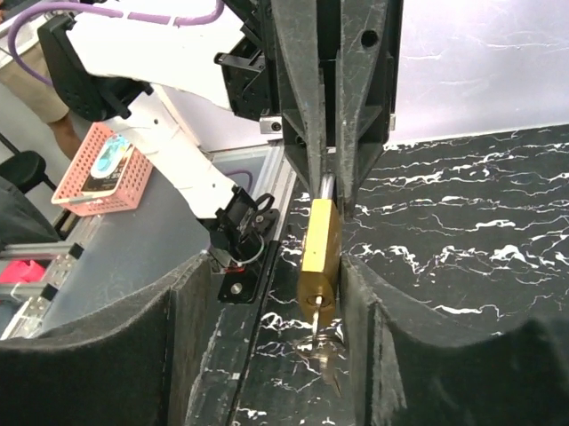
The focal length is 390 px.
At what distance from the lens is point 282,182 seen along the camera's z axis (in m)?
0.801

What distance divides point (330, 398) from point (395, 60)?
1.405 feet

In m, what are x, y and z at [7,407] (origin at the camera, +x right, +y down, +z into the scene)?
(-0.035, 0.025, 0.049)

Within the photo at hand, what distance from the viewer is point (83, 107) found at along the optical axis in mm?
455

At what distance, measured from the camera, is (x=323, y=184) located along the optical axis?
161mm

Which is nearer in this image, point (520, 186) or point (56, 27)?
point (56, 27)

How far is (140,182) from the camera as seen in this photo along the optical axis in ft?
3.144

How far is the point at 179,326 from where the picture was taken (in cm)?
11.1

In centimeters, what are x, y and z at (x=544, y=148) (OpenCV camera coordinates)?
(42.6, -10.6, 61.6)

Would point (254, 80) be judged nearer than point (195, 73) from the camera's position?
Yes

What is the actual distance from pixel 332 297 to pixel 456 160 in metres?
0.630

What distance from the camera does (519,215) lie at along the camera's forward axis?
0.558m

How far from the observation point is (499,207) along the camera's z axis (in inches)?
22.78

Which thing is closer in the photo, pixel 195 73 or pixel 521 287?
pixel 195 73

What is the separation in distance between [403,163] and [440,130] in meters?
0.104

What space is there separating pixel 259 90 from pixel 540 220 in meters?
0.463

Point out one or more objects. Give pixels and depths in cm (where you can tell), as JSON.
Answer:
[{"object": "key", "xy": [324, 349]}, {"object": "brass padlock", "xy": [320, 249], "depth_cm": 12.2}]

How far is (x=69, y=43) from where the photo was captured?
390 millimetres
